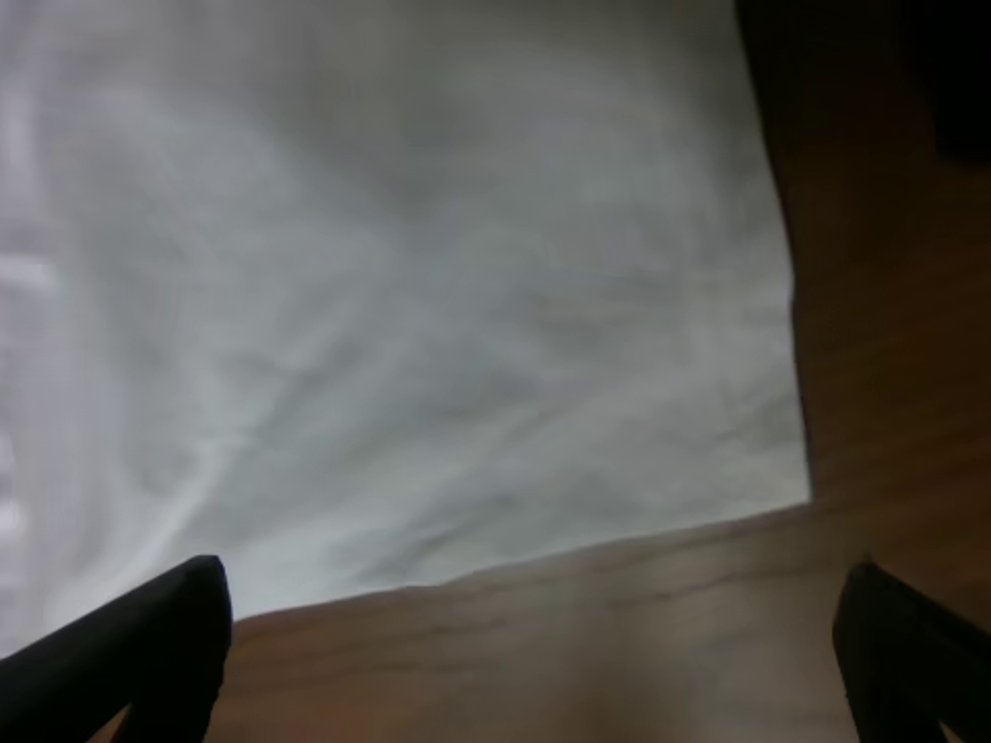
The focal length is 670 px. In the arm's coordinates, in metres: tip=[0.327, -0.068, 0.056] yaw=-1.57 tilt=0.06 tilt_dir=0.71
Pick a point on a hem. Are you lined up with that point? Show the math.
Hem: at (562, 547)
Where the gripper would land: (544, 406)
Error right in the image ≈ 0.005 m
Error up in the image ≈ -0.042 m
Image right, in the arm's axes = (cos(yaw), sin(yaw)) = (cos(-1.57), sin(-1.57)) = (0.001, -1.000)
Image up, in the arm's axes = (-sin(yaw), cos(yaw)) = (1.000, 0.001)
Move = error right × image right + error up × image up = 0.005 × (0.001, -1.000) + (-0.042) × (1.000, 0.001) = (-0.042, -0.005) m
Goal = tip + move = (0.327, -0.068) + (-0.042, -0.005) = (0.285, -0.073) m
Distance to move = √((-0.042)² + (-0.005)²) = 0.042 m
Lined up (within 0.02 m)? 0.042 ≥ 0.02, so no
